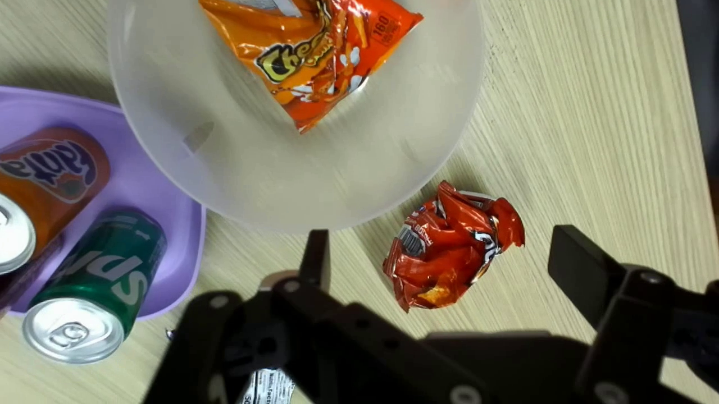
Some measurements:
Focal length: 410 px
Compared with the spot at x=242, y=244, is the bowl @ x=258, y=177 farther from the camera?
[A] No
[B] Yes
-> A
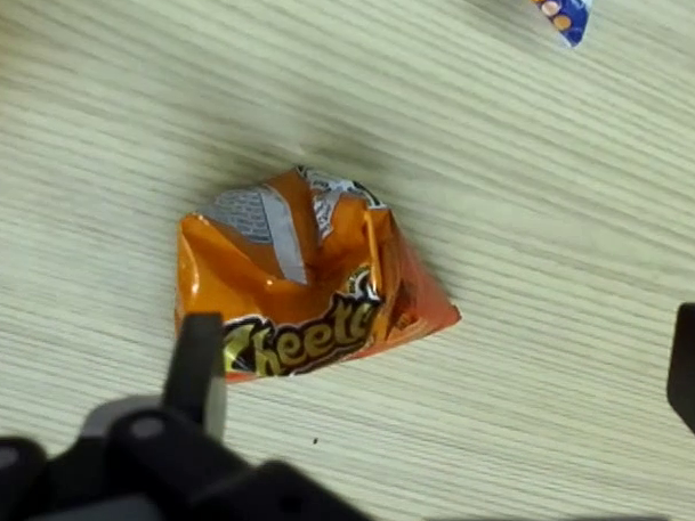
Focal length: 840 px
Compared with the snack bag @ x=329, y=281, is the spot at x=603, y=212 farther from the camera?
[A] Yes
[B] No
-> A
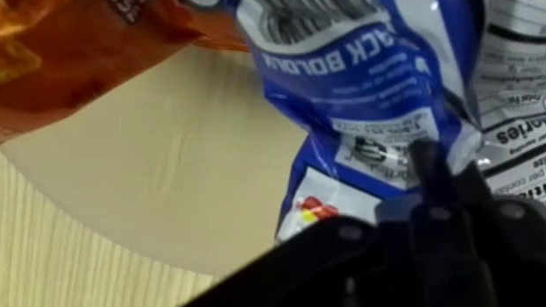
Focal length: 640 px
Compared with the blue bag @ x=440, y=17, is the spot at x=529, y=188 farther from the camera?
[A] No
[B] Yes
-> B
